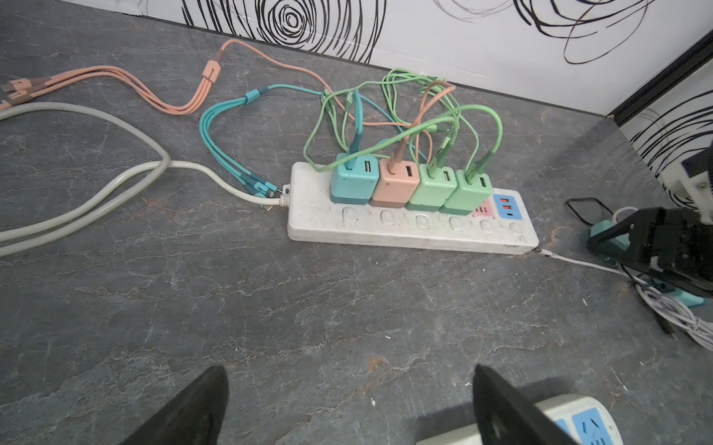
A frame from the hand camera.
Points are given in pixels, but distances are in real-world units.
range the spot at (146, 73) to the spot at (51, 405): 0.34 meters.
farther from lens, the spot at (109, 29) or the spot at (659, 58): The spot at (659, 58).
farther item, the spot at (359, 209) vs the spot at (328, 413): The spot at (359, 209).
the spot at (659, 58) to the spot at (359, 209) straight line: 0.72 meters.
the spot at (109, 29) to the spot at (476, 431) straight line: 0.60 meters.
